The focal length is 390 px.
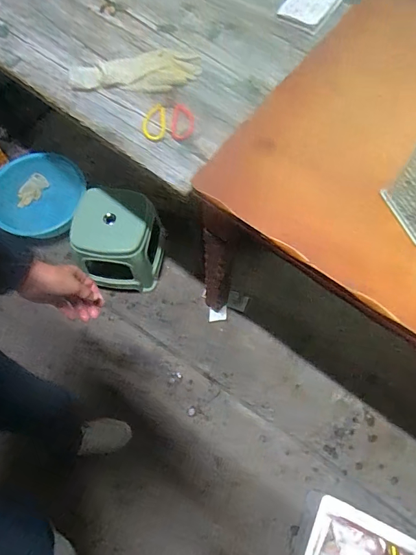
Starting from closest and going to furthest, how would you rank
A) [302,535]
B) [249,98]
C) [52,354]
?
[249,98] < [302,535] < [52,354]

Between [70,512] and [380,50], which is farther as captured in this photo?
[70,512]

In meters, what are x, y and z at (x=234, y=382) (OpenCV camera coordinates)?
(0.097, 0.385, 1.424)

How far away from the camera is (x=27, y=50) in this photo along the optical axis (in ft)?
3.287

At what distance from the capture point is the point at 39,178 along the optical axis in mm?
1754

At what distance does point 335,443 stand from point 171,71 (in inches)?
48.83

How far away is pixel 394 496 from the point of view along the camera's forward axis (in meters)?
1.296

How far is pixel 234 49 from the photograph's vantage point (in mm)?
995

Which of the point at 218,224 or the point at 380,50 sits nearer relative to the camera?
the point at 380,50

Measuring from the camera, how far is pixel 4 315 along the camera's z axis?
1478 mm

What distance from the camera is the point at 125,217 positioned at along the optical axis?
1.352 m

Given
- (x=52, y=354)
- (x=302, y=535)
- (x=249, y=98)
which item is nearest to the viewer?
(x=249, y=98)

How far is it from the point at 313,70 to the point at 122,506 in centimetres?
140.0

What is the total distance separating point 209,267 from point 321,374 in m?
0.566

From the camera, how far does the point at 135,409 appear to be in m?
1.430

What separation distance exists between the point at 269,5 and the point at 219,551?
1630 mm

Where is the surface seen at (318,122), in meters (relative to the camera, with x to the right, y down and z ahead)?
(0.233, -0.325, 0.814)

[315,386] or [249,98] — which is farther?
[315,386]

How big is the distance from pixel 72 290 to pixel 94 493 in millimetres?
961

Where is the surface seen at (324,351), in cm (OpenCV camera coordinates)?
(43.2, 27.6, 143.7)

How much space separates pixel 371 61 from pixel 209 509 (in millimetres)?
1414

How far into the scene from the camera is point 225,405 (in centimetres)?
141.2

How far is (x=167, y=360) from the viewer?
4.852 feet
